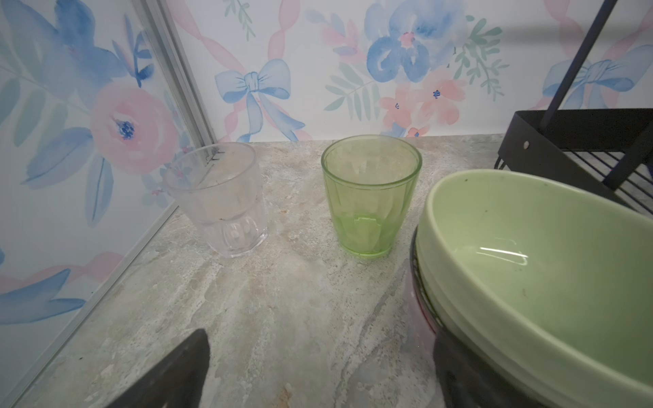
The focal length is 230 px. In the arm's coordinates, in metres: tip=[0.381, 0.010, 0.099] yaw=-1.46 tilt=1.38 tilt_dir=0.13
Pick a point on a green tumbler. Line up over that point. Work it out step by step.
Green tumbler: pixel (369, 194)
Going straight down, the gripper lands at: (332, 407)
Error right in the image ≈ 0.038 m
Error up in the image ≈ 0.094 m
Image right, in the arm's axes = (cos(yaw), sin(yaw)) = (cos(-1.46), sin(-1.46)) = (0.111, -0.994)
Image up, in the arm's axes = (-sin(yaw), cos(yaw)) = (0.994, 0.111)
Move = error right · image right + error up · image up = 0.038 · (0.111, -0.994) + 0.094 · (0.994, 0.111) = (0.098, -0.027) m
Target = tip + move = (0.381, 0.010) + (0.098, -0.027) = (0.479, -0.017) m
Distance to move = √(0.098² + (-0.027)²) = 0.102 m
Lined up already (within 0.02 m)? 0.102 ≥ 0.02, so no
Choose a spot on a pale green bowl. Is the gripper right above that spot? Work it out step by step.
Pale green bowl: pixel (530, 269)
Going straight down, the gripper lands at: (332, 407)
Error right in the image ≈ 0.133 m
Error up in the image ≈ 0.049 m
Image right, in the arm's axes = (cos(yaw), sin(yaw)) = (cos(-1.46), sin(-1.46)) = (0.111, -0.994)
Image up, in the arm's axes = (-sin(yaw), cos(yaw)) = (0.994, 0.111)
Move = error right · image right + error up · image up = 0.133 · (0.111, -0.994) + 0.049 · (0.994, 0.111) = (0.063, -0.127) m
Target = tip + move = (0.381, 0.010) + (0.063, -0.127) = (0.444, -0.117) m
Distance to move = √(0.063² + (-0.127)²) = 0.142 m
Lined up (within 0.02 m)? 0.142 ≥ 0.02, so no
